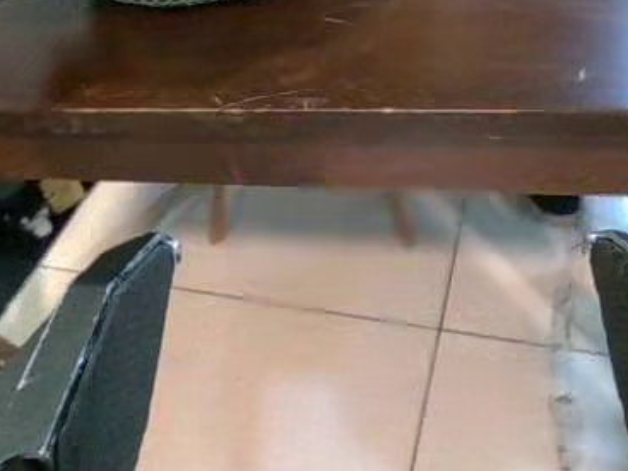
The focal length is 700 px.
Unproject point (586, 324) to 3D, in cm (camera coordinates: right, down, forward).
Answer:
(39.4, 12.8, 102.9)

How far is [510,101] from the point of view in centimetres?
30.9

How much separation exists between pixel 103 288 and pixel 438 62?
280mm

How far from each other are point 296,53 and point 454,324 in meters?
0.778

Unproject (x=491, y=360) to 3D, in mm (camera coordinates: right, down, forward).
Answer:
(253, 176, 1018)

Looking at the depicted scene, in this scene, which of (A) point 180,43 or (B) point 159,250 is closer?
(B) point 159,250

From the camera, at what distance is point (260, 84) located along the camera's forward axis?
0.344m

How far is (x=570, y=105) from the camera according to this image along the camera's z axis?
30.0 centimetres

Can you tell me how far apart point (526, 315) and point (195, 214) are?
618 millimetres

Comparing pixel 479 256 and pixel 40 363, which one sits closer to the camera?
pixel 40 363

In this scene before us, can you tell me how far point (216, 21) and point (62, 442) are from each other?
35.1 centimetres

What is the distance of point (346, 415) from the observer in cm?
101.1

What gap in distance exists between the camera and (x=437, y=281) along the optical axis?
1.131 meters

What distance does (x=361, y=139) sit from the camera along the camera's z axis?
0.333 m

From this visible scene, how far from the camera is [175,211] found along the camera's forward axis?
134.1 cm

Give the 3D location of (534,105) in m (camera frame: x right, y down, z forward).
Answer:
(0.097, -0.057, 0.305)

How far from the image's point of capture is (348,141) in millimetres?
335

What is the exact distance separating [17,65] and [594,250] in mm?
362

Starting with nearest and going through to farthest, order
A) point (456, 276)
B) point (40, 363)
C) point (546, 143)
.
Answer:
point (40, 363) → point (546, 143) → point (456, 276)

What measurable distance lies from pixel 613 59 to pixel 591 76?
0.69 inches

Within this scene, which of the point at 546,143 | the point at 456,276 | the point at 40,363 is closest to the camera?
the point at 40,363

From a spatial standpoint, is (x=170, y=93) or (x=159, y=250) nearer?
(x=159, y=250)

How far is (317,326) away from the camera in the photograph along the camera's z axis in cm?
111.2
